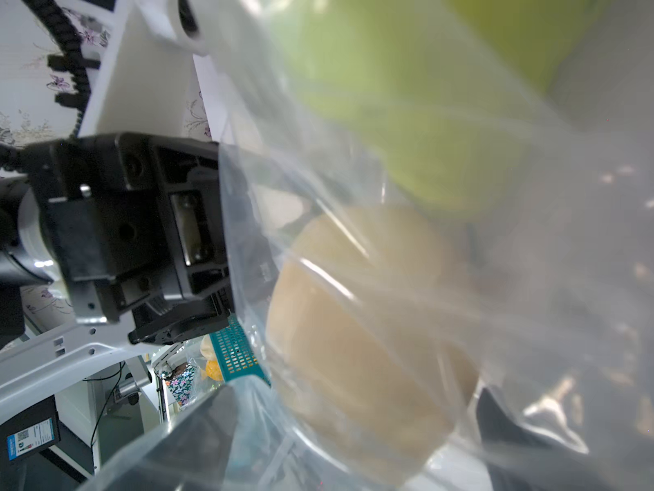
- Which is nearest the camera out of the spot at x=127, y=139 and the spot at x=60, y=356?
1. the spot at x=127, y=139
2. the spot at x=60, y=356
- 1
